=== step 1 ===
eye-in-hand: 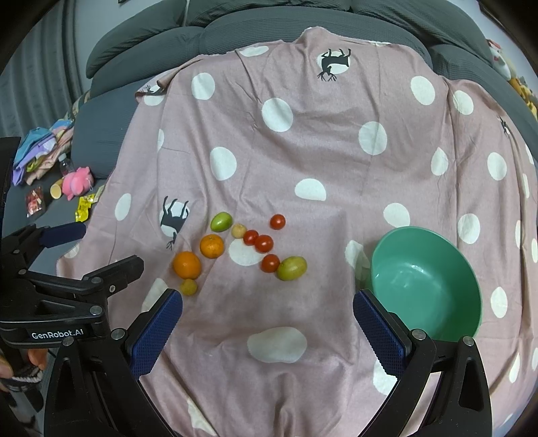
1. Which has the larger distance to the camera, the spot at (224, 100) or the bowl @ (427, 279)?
spot at (224, 100)
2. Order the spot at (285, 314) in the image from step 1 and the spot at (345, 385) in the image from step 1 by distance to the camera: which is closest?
spot at (345, 385) in the image from step 1
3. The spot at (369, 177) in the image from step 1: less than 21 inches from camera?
Yes
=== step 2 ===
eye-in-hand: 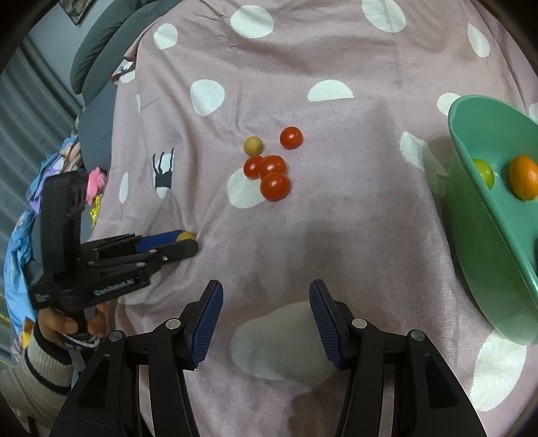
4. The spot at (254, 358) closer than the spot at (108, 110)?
Yes
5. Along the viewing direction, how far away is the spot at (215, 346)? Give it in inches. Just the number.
4.4
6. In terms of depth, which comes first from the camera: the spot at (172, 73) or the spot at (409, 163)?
spot at (409, 163)
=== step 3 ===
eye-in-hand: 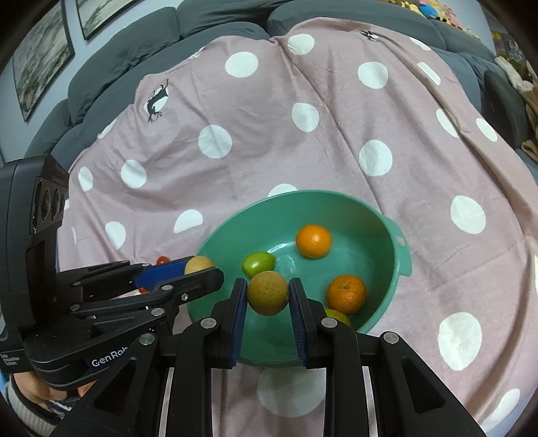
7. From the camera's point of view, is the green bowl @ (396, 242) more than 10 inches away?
No
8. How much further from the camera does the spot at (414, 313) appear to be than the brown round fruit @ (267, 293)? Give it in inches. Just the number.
2.6
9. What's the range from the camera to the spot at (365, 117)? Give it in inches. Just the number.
12.6
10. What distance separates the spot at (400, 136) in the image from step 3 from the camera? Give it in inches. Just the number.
11.3
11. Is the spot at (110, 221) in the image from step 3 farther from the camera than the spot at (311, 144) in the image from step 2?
Yes
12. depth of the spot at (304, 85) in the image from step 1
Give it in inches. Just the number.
12.9
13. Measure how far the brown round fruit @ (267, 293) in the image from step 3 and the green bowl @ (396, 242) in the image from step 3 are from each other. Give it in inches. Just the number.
4.7
